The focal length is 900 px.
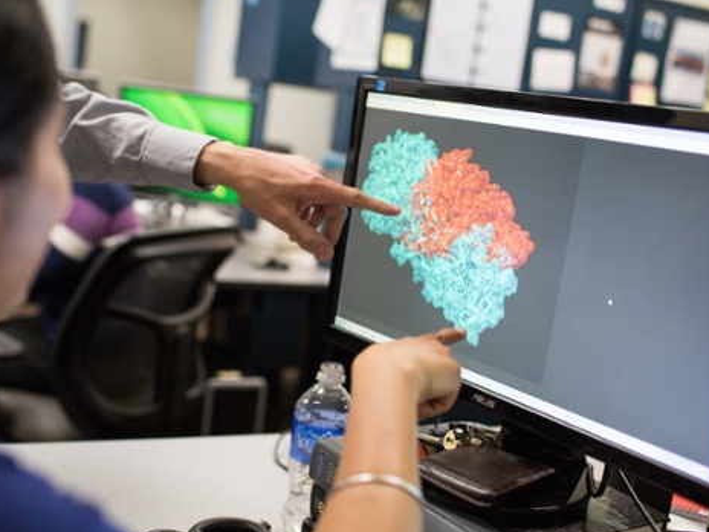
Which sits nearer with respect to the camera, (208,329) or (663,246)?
(663,246)

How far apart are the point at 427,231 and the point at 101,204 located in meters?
1.37

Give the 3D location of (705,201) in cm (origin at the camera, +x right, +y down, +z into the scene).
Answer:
(30, -6, 77)

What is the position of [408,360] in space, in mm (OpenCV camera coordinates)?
(47, 83, 791)

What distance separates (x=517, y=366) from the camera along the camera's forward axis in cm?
93

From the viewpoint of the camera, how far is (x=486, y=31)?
2.65 m

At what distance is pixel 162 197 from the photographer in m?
3.13

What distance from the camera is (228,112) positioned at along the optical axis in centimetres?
313

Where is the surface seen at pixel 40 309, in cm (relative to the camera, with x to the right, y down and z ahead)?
(-77, 11, 217)

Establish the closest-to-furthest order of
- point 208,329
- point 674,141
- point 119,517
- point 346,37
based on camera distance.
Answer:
point 674,141, point 119,517, point 346,37, point 208,329

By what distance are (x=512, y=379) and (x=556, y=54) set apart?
2056mm

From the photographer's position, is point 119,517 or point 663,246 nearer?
point 663,246

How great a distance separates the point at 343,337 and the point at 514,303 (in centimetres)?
26

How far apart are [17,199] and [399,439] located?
33 cm

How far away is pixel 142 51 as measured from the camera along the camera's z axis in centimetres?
797

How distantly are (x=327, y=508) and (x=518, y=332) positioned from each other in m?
0.35

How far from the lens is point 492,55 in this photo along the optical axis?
106 inches

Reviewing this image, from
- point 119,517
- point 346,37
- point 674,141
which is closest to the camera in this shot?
point 674,141

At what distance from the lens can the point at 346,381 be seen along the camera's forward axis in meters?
1.24

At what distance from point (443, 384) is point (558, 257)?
0.18 m

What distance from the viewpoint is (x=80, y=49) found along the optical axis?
6214 millimetres

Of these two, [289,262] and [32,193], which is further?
[289,262]

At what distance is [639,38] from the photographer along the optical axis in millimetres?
2899
